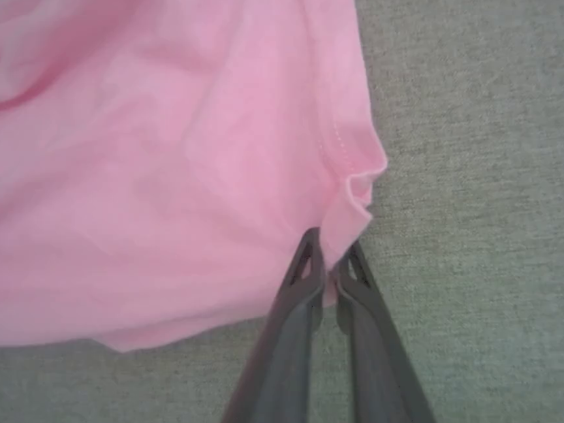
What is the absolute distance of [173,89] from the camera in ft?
0.42

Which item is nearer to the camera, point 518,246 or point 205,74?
point 518,246

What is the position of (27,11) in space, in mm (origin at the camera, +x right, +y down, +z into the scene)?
(-115, -90, 150)

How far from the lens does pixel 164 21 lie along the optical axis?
12.6 centimetres

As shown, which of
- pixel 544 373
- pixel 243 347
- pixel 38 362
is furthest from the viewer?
pixel 38 362

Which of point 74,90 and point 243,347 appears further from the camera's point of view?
point 74,90

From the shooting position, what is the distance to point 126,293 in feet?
0.41

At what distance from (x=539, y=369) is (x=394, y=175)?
0.230 ft

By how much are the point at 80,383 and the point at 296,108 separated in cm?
13.5

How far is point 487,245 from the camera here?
9.1 cm

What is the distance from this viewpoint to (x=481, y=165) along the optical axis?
9.4 centimetres

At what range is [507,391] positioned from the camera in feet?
0.28

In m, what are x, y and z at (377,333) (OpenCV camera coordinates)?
(0.019, 0.025, 0.064)

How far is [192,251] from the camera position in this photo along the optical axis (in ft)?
0.39

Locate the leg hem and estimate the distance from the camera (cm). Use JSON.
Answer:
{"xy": [343, 142], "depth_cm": 10.2}

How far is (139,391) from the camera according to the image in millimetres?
125

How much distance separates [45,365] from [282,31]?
162 mm
